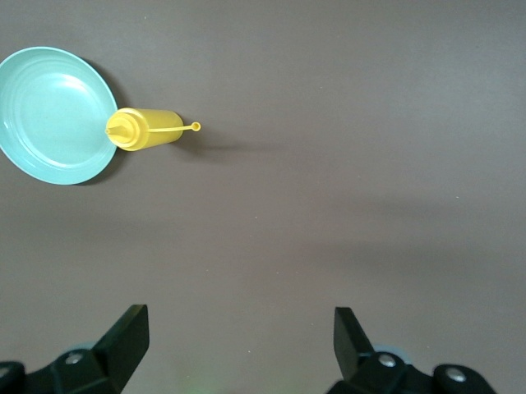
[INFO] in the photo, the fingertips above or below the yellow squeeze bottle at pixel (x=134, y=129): below
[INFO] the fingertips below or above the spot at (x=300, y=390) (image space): above
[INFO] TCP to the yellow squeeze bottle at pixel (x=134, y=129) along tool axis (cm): 20
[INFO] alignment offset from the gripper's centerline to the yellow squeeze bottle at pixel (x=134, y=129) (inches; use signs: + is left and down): 5, -4
